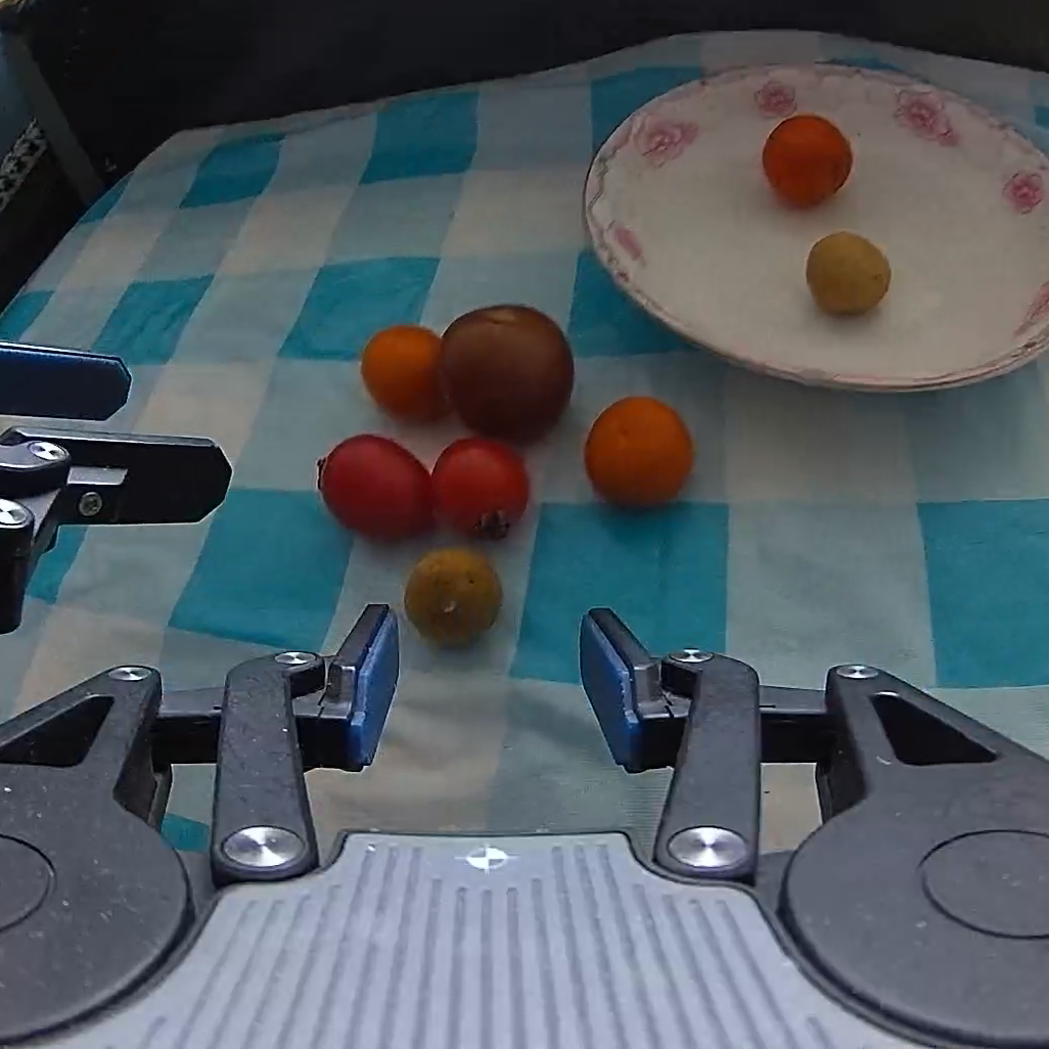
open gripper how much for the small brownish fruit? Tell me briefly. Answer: 2.6 centimetres or so.
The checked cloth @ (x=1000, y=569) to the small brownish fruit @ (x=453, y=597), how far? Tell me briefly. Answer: Just about 15.0 centimetres.
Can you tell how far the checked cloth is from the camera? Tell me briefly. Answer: 17.1 centimetres, roughly.
